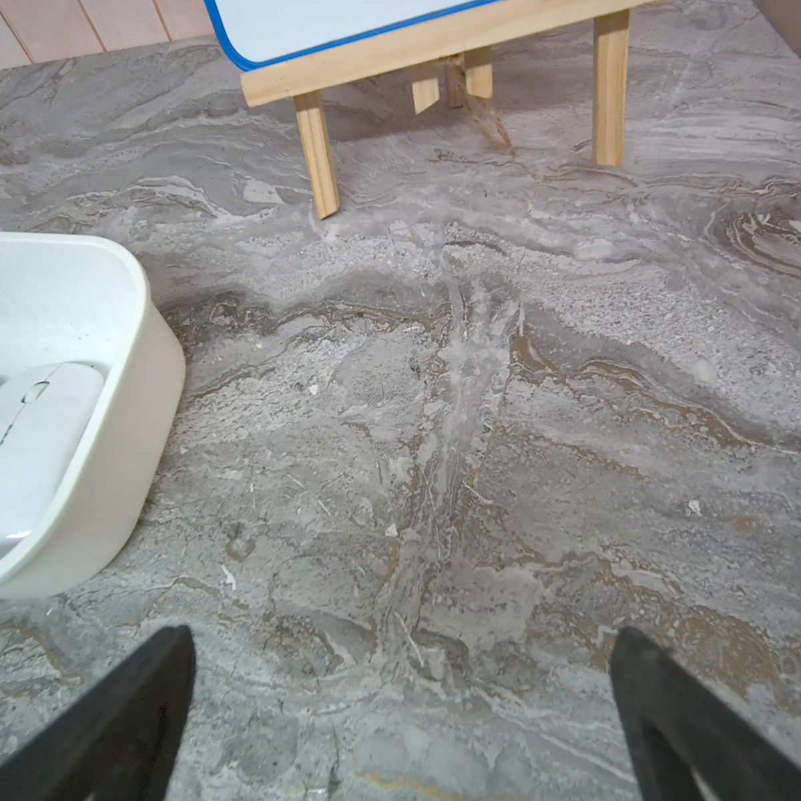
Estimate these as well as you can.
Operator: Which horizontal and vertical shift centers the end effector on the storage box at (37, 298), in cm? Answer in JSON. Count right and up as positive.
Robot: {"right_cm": -22.0, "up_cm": 1.6}
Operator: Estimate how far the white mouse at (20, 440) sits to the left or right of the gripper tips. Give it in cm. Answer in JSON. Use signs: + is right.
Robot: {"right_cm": -19.0}
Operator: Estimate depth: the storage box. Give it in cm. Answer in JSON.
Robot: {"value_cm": 26.8}
